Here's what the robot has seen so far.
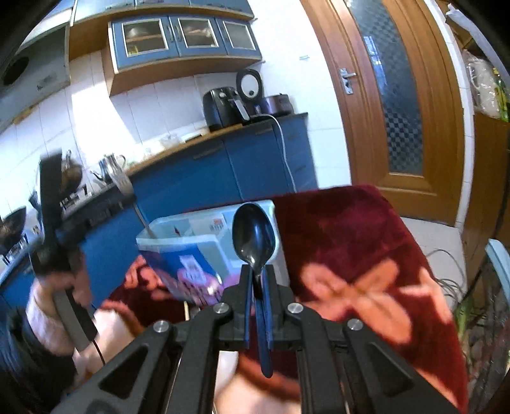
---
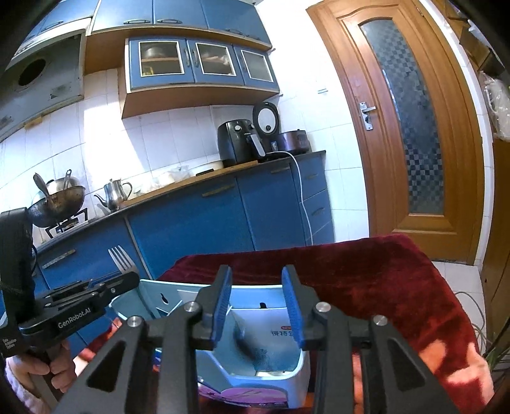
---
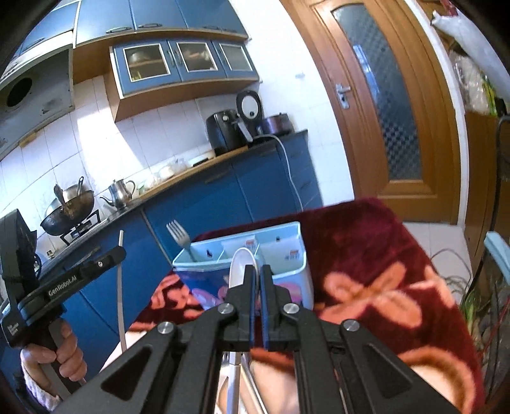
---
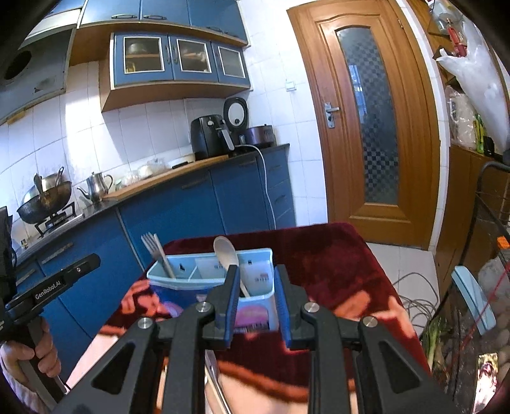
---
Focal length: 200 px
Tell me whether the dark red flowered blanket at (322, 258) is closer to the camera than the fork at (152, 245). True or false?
false
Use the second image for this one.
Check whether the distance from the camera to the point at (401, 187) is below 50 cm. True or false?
false
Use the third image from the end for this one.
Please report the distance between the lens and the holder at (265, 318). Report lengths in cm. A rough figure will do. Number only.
15
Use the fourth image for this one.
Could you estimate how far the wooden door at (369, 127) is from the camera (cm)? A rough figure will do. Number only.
100
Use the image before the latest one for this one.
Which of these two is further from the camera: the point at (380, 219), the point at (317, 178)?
point at (317, 178)
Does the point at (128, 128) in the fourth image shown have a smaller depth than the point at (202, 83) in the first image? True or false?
true
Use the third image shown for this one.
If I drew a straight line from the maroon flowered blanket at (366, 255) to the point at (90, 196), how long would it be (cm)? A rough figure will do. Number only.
97
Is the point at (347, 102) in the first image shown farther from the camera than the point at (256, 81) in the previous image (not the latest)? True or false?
false
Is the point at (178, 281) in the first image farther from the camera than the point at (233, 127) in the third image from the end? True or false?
false
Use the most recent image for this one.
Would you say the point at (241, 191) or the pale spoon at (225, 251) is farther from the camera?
point at (241, 191)
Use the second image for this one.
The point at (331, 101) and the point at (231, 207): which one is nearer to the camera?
point at (231, 207)
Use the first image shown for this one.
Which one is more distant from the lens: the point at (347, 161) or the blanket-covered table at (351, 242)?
point at (347, 161)
